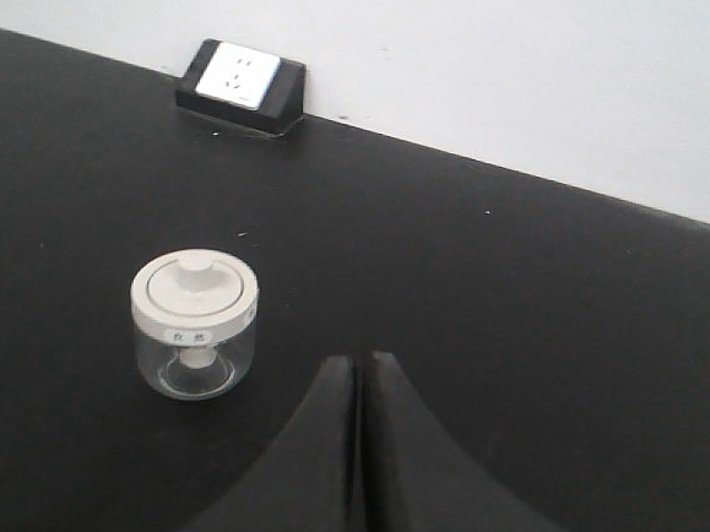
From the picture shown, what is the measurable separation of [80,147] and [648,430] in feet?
2.07

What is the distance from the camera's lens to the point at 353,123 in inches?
32.75

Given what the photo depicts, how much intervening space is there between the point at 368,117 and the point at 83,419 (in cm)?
55.4

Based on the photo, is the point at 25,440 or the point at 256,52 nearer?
the point at 25,440

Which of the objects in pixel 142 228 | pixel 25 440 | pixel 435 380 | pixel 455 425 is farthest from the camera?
pixel 142 228

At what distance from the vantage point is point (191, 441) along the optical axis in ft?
1.32

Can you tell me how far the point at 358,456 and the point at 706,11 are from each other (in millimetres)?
586

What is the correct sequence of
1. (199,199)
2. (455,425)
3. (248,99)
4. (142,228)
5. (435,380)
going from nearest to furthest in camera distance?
1. (455,425)
2. (435,380)
3. (142,228)
4. (199,199)
5. (248,99)

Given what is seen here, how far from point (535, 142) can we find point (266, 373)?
1.614ft

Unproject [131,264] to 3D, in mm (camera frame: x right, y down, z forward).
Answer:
(-197, -2, 536)

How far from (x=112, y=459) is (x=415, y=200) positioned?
42.9 cm

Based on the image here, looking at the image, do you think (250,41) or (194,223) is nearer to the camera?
(194,223)

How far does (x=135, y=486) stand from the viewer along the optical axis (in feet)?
1.22

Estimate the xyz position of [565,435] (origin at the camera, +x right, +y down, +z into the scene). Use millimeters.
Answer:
(156, 126, 454)

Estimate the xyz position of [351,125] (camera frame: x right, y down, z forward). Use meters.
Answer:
(-0.005, -0.195, 0.831)

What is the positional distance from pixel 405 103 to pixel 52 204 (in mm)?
443

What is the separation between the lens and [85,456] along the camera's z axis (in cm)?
38.3

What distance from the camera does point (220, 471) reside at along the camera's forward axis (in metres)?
0.39

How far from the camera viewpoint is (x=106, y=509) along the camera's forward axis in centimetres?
35.9

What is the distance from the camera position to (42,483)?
1.198ft

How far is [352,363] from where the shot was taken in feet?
1.57

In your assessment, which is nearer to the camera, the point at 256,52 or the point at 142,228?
the point at 142,228

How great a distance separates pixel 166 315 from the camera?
376mm
